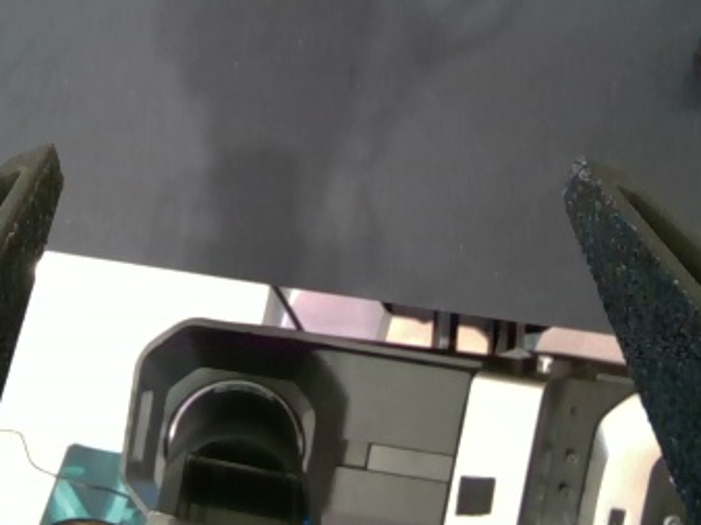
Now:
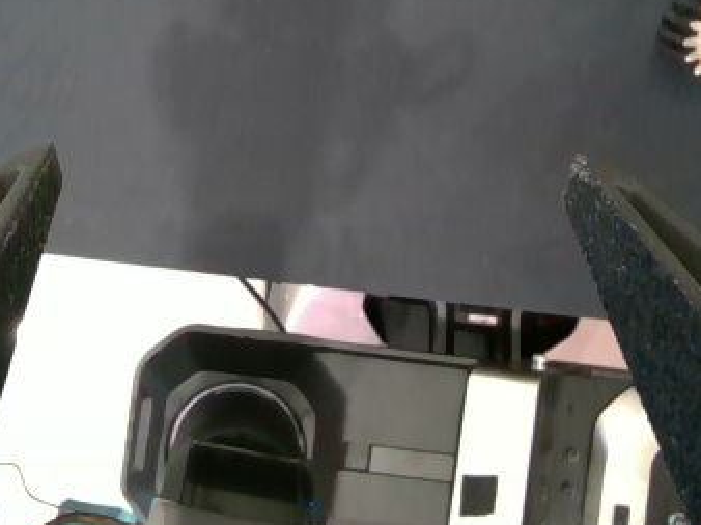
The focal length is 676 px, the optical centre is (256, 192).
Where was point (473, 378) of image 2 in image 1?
[477, 381]
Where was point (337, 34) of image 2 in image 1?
[353, 42]
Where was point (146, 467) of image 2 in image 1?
[145, 459]
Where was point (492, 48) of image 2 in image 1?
[518, 62]
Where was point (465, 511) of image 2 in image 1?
[461, 511]
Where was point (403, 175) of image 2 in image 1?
[416, 187]
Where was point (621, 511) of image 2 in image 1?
[616, 514]
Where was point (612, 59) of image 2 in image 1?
[646, 77]
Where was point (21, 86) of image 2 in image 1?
[20, 84]
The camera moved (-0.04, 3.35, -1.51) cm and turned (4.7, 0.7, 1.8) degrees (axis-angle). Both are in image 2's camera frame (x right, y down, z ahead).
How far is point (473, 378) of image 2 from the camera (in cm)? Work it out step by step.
Same point in image 1: (477, 381)
Lens distortion: small
Corrected for the turn = (477, 381) rotated by (-4.7, -0.7, -1.8) degrees = (480, 434)
Shift in y = 434 - 378 = 56 px
Pixels from centre = 434 - 192 = 242 px
Depth = (focal length · move down - pixels from centre · move ahead) / shift = (676 · 3.35 - 242 · (-1.51)) / 56 = (2264.6 - (-365.42)) / 56 = 2630.02 / 56 = 47.0 cm
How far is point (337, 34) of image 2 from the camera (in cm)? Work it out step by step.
Same point in image 1: (353, 42)
Lens distortion: small
Corrected for the turn = (353, 42) rotated by (-4.7, -0.7, -1.8) degrees = (339, 97)
Shift in y = 97 - 34 = 63 px
Pixels from centre = 97 - 192 = -95 px
Depth = (focal length · move down - pixels from centre · move ahead) / shift = (676 · 3.35 - (-95) · (-1.51)) / 63 = (2264.6 - 143.45) / 63 = 2121.15 / 63 = 33.7 cm
